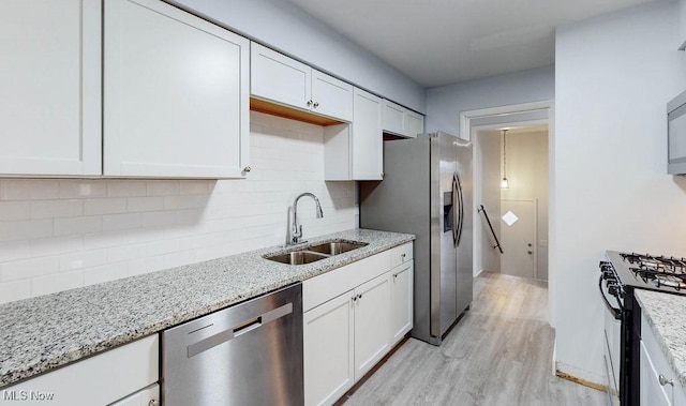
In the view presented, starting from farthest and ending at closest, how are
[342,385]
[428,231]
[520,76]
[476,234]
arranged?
[476,234] > [520,76] > [428,231] > [342,385]

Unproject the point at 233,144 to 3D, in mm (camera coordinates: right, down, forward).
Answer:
(-575, -309, 1728)

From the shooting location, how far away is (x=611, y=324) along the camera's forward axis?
5.78 feet

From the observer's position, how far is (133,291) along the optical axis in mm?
1387

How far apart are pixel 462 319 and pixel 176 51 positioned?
3.22 metres

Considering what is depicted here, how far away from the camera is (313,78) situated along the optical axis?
87.0 inches

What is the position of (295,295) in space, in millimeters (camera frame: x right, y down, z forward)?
(-234, 452, 1618)

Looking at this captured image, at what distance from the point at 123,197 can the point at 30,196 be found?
1.08ft

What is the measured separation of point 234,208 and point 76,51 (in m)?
1.11

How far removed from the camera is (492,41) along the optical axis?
8.51 ft

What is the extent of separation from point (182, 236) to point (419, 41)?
223 cm

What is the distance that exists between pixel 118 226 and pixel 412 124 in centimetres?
286

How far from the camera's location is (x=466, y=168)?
10.5 feet

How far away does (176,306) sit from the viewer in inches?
47.8

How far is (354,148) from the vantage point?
2.64 m

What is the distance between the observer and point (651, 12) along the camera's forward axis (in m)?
2.03

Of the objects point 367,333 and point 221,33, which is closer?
point 221,33

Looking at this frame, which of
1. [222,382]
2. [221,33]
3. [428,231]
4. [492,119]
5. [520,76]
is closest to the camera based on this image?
[222,382]

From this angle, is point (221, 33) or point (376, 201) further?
point (376, 201)

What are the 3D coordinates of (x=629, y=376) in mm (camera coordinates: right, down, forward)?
(1225, 742, 1409)

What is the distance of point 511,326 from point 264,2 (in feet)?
10.9

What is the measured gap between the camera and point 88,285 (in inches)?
57.6
